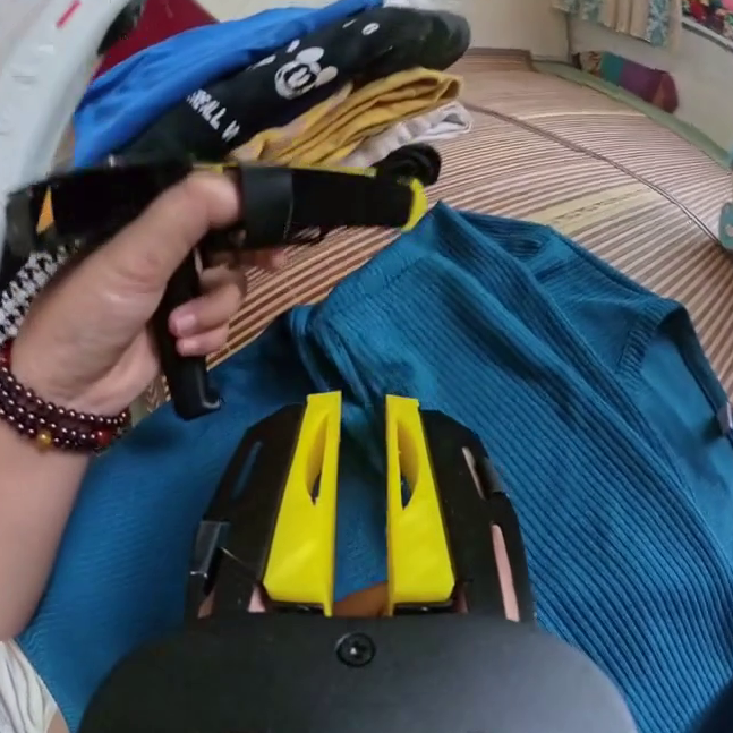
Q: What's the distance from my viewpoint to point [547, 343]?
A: It's 20.9 cm away.
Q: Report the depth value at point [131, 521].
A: I'd say 19.0 cm.
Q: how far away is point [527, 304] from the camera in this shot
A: Roughly 22.2 cm.
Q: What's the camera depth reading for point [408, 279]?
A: Somewhere near 23.8 cm.
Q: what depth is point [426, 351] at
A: Around 21.4 cm.
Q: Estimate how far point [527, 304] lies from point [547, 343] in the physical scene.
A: Straight line: 3.4 cm.
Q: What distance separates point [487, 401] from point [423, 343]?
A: Somewhere around 5.9 cm.
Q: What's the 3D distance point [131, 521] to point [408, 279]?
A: About 29.1 cm, straight-line.
